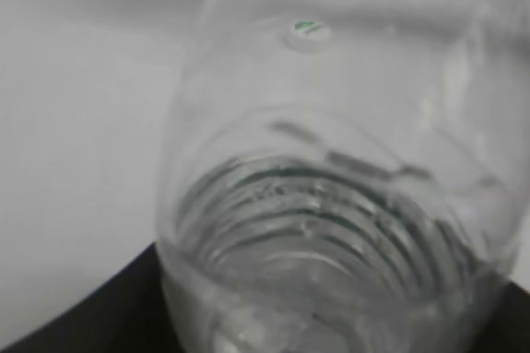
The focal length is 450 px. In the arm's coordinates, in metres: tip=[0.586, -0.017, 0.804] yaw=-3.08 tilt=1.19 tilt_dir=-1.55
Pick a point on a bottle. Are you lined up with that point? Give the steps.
Bottle: pixel (359, 127)
Spot straight below the gripper: below the image
Gap right in the image ≈ 0.045 m
Gap up in the image ≈ 0.140 m
Image right, in the arm's axes = (cos(yaw), sin(yaw)) = (cos(-3.08), sin(-3.08)) = (-0.998, -0.062)
Image up, in the arm's axes = (-sin(yaw), cos(yaw)) = (0.062, -0.998)
Move = gap right × image right + gap up × image up = 0.045 × (-0.998, -0.062) + 0.140 × (0.062, -0.998) = (-0.036, -0.143) m
Target = tip + move = (0.586, -0.017) + (-0.036, -0.143) = (0.550, -0.160) m
Distance to move = √((-0.036)² + (-0.143)²) = 0.147 m
Lined up (within 0.02 m)? 0.147 ≥ 0.02, so no
